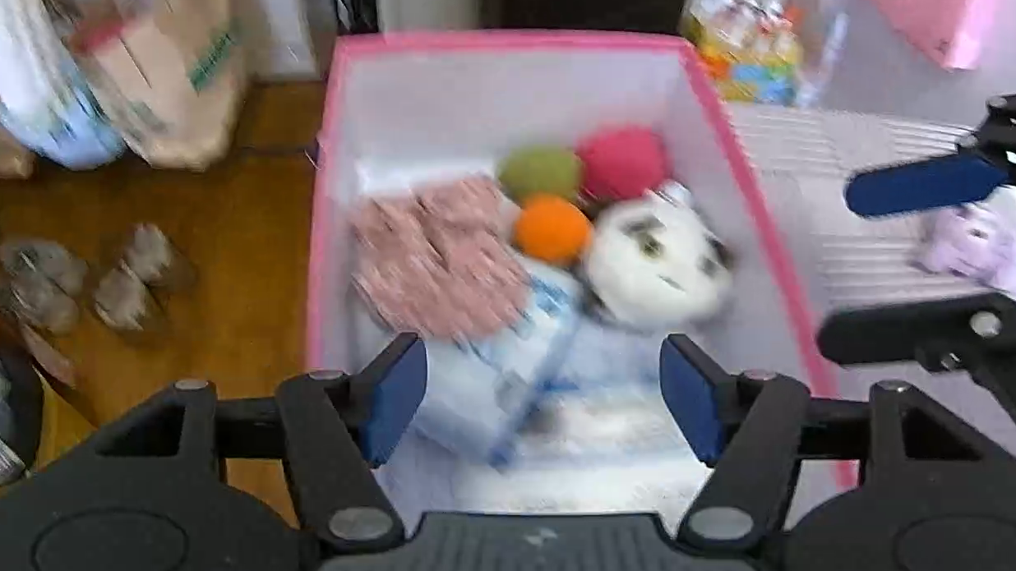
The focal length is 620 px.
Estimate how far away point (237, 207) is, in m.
1.141
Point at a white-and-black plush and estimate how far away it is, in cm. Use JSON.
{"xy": [656, 263], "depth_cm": 29.3}
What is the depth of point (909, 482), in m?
0.061
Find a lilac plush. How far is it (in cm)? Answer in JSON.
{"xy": [974, 243], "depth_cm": 37.8}
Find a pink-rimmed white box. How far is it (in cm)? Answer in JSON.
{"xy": [336, 123], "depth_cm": 29.0}
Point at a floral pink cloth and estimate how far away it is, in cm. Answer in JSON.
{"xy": [434, 256], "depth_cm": 31.1}
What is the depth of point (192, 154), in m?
0.982
